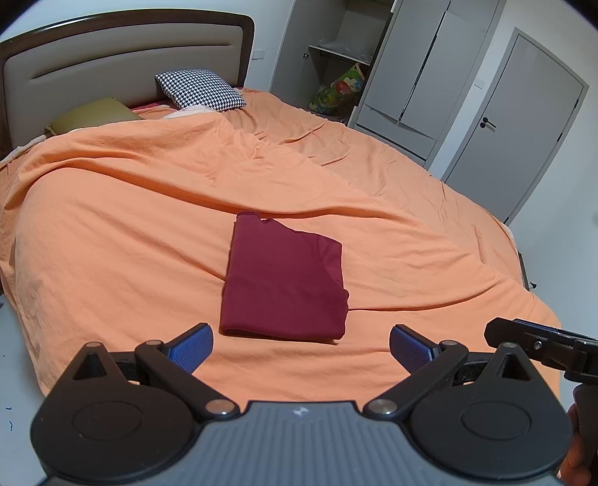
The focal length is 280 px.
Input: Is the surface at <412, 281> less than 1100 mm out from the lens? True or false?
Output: true
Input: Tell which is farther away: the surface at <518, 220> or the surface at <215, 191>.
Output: the surface at <518, 220>
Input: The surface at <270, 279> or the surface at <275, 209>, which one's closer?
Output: the surface at <270, 279>
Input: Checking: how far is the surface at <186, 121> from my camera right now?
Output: 716 mm
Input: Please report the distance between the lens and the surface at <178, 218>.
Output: 497 mm
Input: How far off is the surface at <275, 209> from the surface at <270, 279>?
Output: 238 mm
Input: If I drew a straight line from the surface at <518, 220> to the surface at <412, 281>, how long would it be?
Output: 2532 mm
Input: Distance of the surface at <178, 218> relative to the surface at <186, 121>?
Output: 421 mm
